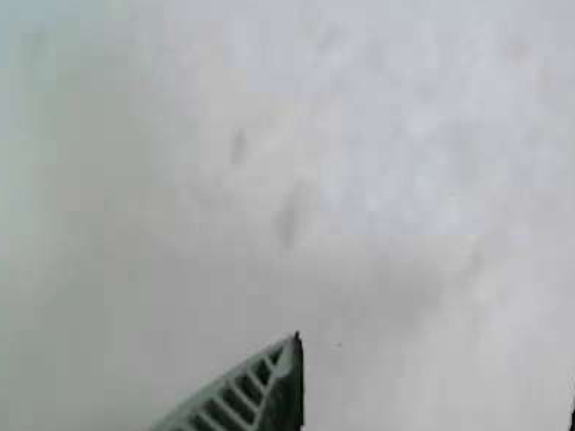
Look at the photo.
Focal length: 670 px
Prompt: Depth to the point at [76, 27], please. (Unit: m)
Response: 0.220 metres

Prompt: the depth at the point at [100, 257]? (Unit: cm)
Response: 19.3 centimetres

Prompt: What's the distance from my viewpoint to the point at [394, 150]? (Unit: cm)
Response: 18.6 centimetres

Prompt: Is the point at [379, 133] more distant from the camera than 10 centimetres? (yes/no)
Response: Yes

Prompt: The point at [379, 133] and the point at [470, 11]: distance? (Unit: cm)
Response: 4.6 centimetres

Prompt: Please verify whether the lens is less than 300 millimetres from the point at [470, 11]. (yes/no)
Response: Yes

